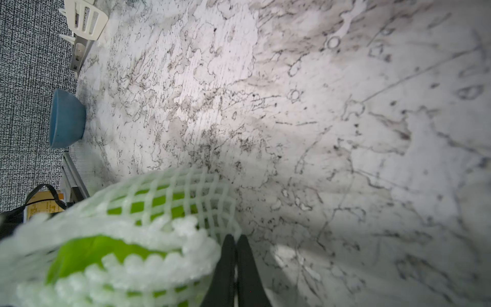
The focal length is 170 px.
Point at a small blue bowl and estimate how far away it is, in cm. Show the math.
Pixel: (67, 117)
Edges: (64, 147), (70, 93)
Size in pixels = sqrt((70 - 64)^2 + (147 - 93)^2) = 54 px
Real size ≈ 10.7 cm
Distance from the camera = focal length * real size / size in pixels = 170 * 10.7 / 54 = 33.7 cm
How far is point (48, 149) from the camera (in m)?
0.494
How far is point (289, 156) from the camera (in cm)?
9.2
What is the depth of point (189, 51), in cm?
15.3
